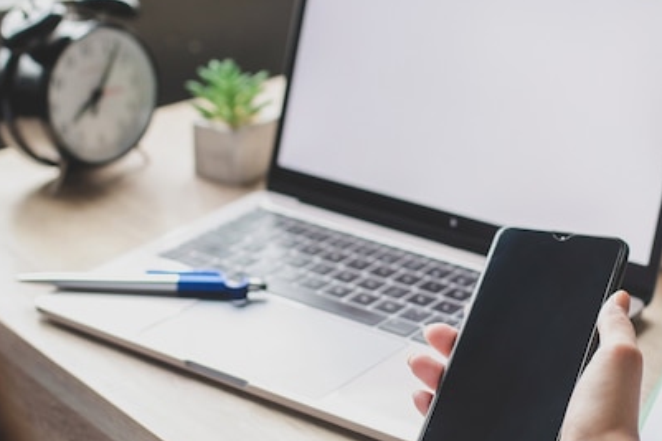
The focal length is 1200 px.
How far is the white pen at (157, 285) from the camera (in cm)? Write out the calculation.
Opposite edges: (20, 282), (263, 282)
Real span across the view ≈ 19.3 cm
Span in pixels = 263 − 20 = 243 px
Distance = focal length × real span / span in pixels = 1200 × 19.3 / 243 = 95.3 cm
